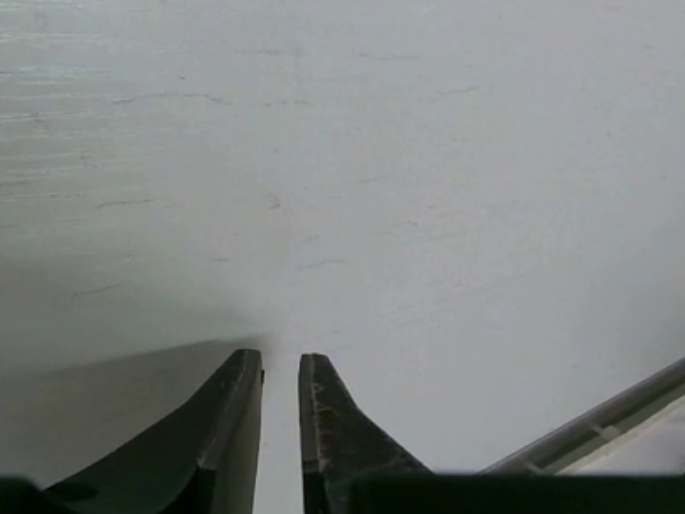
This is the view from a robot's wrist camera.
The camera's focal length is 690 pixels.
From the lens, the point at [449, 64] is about 159 mm away.
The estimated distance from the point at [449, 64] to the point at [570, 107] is 56 mm.
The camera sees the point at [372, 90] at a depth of 147 mm.
